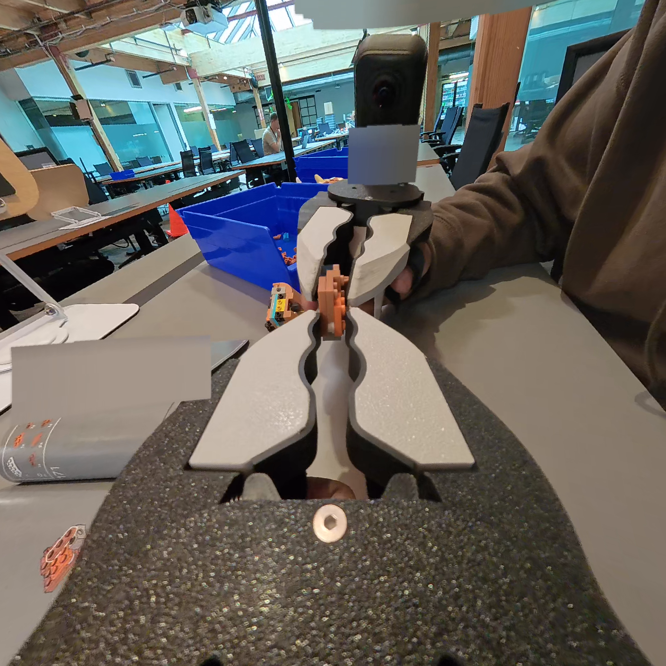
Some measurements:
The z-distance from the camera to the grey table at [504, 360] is 247 millimeters.
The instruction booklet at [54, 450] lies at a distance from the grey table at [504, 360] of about 349 millimeters.
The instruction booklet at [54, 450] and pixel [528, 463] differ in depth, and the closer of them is pixel [528, 463].
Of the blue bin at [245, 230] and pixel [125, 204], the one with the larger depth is pixel [125, 204].
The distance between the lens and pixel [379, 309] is 188 millimeters.
